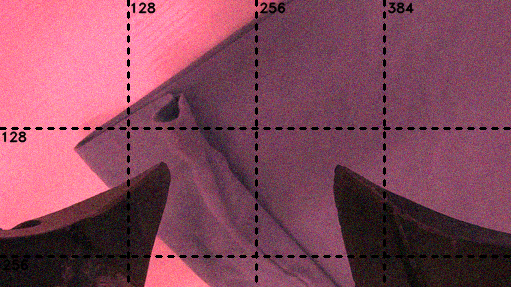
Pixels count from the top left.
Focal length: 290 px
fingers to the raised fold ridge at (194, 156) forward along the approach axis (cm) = 4
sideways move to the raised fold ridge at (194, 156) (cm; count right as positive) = -4
